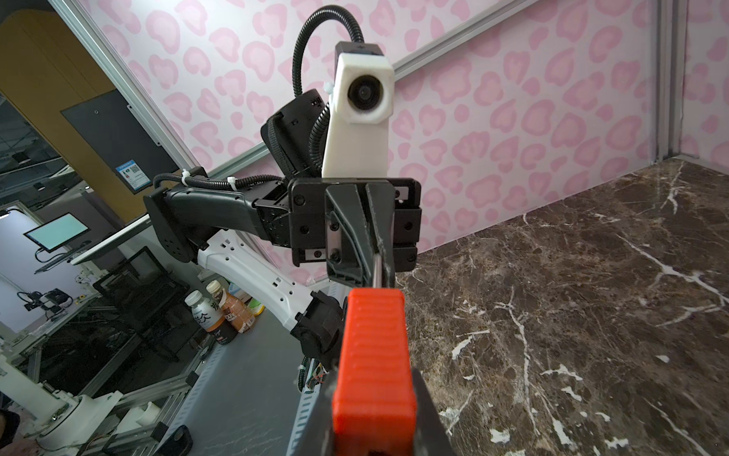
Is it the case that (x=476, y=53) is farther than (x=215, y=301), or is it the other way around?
(x=215, y=301)

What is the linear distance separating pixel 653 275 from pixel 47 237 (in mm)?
3618

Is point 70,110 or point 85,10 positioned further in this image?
point 70,110

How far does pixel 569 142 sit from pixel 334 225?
0.69m

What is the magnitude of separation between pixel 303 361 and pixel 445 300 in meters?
0.32

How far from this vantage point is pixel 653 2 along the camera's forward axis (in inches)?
19.42

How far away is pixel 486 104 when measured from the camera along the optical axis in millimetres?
605

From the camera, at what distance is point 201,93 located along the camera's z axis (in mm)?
634

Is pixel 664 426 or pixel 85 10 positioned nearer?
pixel 664 426

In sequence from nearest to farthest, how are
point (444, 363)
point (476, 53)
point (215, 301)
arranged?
point (444, 363) → point (476, 53) → point (215, 301)

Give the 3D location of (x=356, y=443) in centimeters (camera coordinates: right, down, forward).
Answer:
(-0.2, 4.9, 6.6)

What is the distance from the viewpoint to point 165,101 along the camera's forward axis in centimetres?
64.4

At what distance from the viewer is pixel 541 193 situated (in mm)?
684

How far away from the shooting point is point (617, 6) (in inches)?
19.90

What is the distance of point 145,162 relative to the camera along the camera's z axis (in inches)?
29.93

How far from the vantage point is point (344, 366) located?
7.4cm

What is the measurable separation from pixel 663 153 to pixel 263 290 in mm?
870

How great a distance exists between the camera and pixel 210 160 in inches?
27.85

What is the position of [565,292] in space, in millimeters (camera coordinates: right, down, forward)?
(330, 98, 439)

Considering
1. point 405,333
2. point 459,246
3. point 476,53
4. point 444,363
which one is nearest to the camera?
point 405,333

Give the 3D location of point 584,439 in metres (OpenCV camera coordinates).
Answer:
(0.246, 0.220, 0.298)

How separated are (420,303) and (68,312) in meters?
3.19

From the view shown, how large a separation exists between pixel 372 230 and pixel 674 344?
0.43 metres
